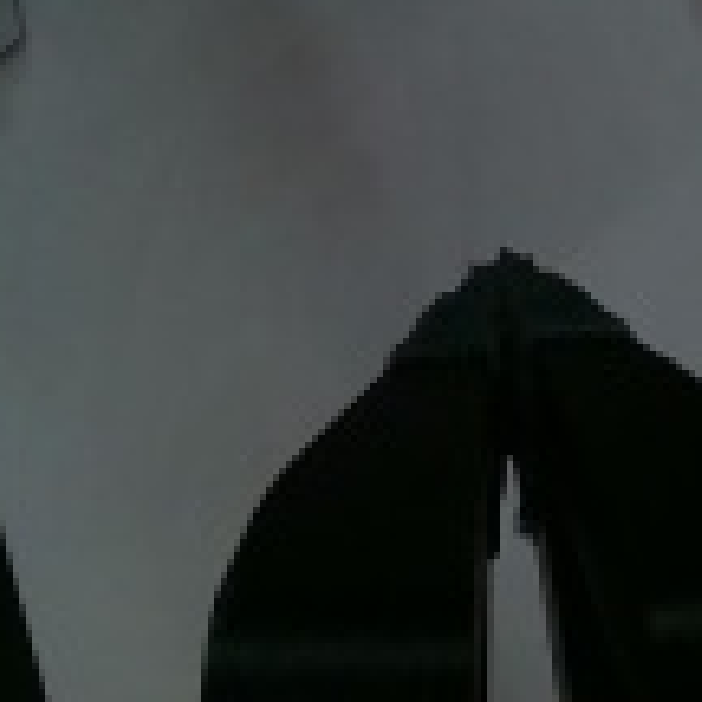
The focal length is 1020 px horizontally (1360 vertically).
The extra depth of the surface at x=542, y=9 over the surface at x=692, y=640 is 238 mm.
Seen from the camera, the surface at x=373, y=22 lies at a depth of 332 mm.
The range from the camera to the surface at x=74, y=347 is 359 mm.
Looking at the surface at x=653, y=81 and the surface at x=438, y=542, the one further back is the surface at x=653, y=81.
